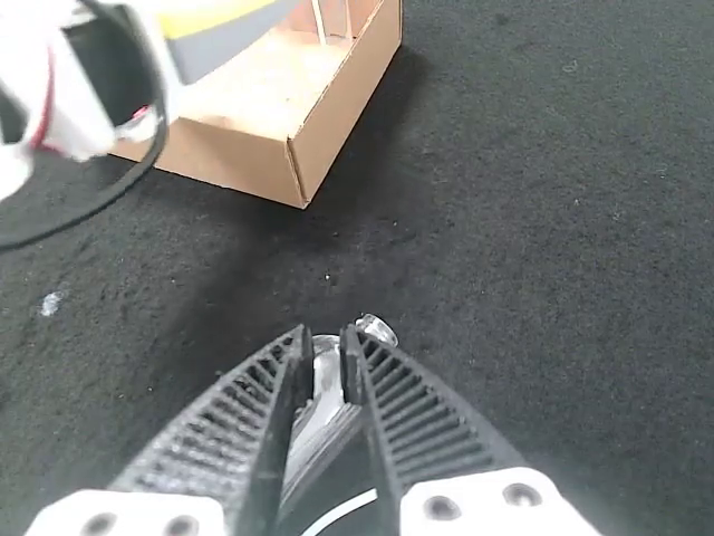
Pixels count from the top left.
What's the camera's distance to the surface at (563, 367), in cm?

20.4 cm

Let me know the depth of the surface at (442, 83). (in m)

0.297 m

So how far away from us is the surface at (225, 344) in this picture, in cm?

22.3 cm

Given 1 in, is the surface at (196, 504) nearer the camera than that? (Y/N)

N

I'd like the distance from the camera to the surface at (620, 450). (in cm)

18.6 cm

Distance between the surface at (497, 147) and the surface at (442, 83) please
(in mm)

59 mm

